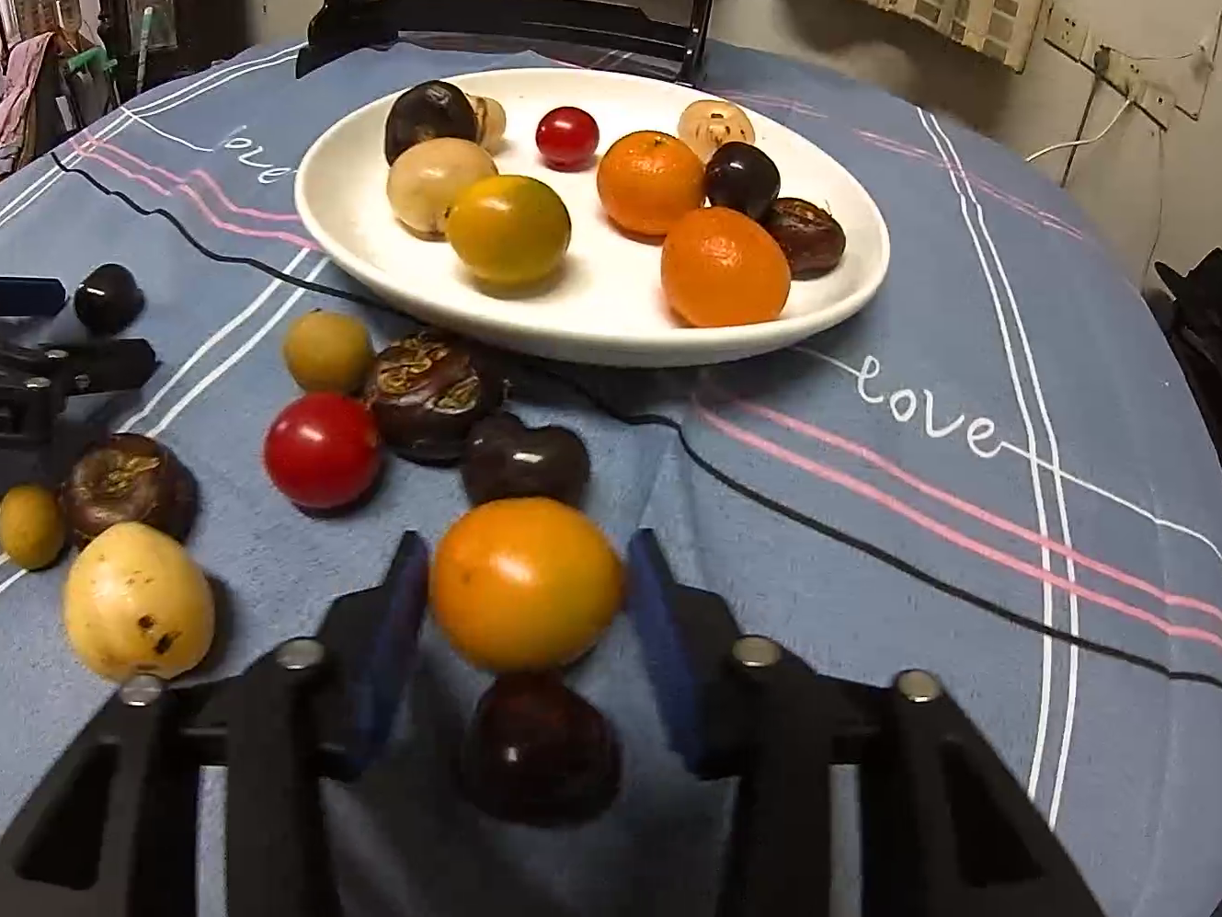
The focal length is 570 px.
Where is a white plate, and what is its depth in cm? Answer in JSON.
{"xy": [591, 309], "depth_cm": 19.3}
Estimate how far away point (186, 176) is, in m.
0.27
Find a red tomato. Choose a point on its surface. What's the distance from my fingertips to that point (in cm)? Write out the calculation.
Where the fingertips would meet: pixel (536, 558), depth ~ 12.9 cm
Red tomato: pixel (320, 451), depth ~ 13.3 cm
Forward = object depth - fingertip depth = 13.3 - 12.9 = 0.4 cm
Right of the fingertips ~ -5.3 cm
Down from the fingertips ~ -2.4 cm
Distance = sqrt(forward**2 + right**2 + down**2) = sqrt(0.4**2 + (-5.3)**2 + (-2.4)**2) = 5.8 cm
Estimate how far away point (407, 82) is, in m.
0.37
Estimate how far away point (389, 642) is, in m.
0.09
